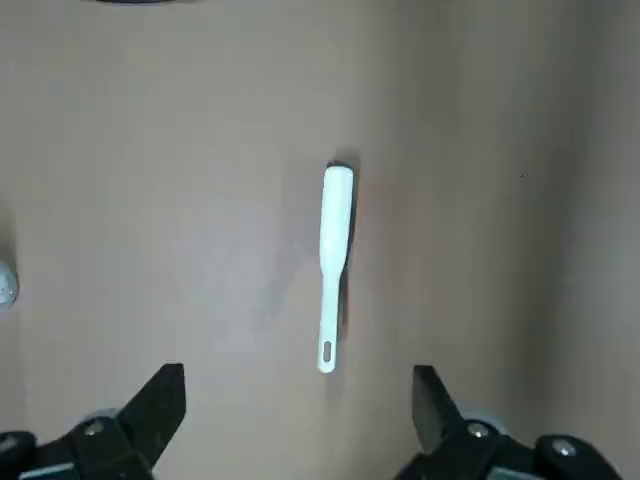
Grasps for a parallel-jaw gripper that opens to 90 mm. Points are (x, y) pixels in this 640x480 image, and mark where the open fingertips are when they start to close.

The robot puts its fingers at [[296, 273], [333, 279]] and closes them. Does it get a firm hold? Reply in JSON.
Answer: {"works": false, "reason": "finger_hits_object"}

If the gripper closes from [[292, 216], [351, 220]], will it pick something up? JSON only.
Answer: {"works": false, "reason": "off_balance"}

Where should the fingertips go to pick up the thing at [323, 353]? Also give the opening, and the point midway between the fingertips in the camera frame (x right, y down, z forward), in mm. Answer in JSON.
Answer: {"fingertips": [[312, 261], [349, 264]], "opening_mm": 55, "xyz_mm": [14, 26, 567]}

